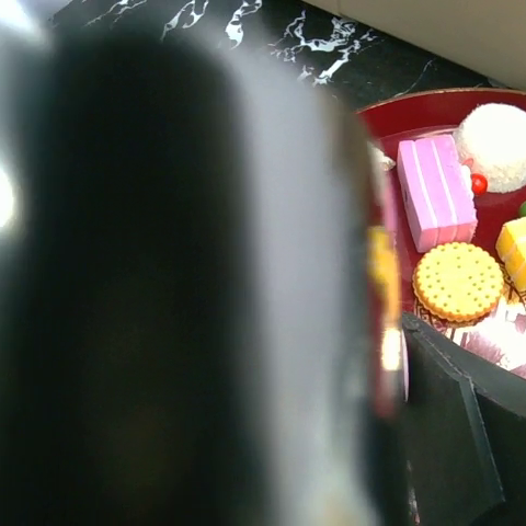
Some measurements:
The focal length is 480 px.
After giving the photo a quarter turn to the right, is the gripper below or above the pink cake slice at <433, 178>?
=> above
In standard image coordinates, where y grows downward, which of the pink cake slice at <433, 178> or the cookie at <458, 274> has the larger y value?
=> the cookie
